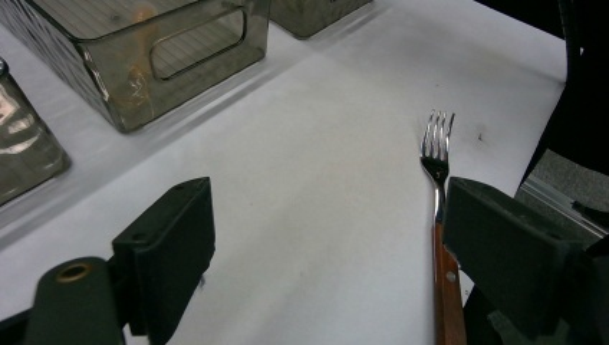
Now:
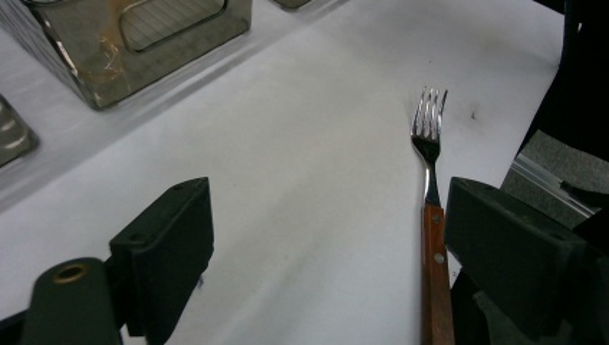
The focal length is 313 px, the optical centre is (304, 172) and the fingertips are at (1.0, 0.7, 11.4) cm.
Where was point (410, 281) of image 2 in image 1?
[423, 299]
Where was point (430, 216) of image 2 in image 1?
[440, 235]
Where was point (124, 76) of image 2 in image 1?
[149, 102]
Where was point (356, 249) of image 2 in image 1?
[369, 266]
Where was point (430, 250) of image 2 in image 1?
[441, 269]
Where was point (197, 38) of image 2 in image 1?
[217, 66]
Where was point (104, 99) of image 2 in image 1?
[129, 123]
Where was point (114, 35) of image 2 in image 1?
[144, 65]
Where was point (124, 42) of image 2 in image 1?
[152, 71]
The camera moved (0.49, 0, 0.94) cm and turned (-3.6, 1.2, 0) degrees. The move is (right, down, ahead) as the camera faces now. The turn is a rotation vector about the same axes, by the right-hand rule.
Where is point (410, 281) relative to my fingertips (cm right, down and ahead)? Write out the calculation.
Same point in image 1: (423, 299)
Lens distortion: small
Corrected for the turn = (423, 299) rotated by (3.6, -1.2, 0) degrees = (413, 276)
Disparity in y = 276 − 281 = -5 px, too small to triangulate
Depth by eye ≈ 18.9 cm
Right of the camera = (x − centre x) × depth / focal length = (410 − 304) × 18.9 / 313 = 6.4 cm
Down from the camera = (y − centre y) × depth / focal length = (281 − 172) × 18.9 / 313 = 6.6 cm
Offset = (right, down, depth) − fingertips = (6.4, 6.6, 18.9) − (1.0, 0.7, 11.4) = (5.4, 5.9, 7.5) cm
Between the fingers? no
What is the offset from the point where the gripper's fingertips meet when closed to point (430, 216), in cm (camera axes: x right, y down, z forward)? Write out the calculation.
Same point in image 1: (440, 235)
Lens distortion: small
Corrected for the turn = (440, 235) rotated by (3.6, -1.2, 0) degrees = (431, 214)
Disparity in y = 214 − 216 = -2 px, too small to triangulate
Depth by eye ≈ 20.4 cm
Right of the camera = (x − centre x) × depth / focal length = (430 − 304) × 20.4 / 313 = 8.2 cm
Down from the camera = (y − centre y) × depth / focal length = (216 − 172) × 20.4 / 313 = 2.9 cm
Offset = (right, down, depth) − fingertips = (8.2, 2.9, 20.4) − (1.0, 0.7, 11.4) = (7.2, 2.2, 9.0) cm
Between the fingers? no
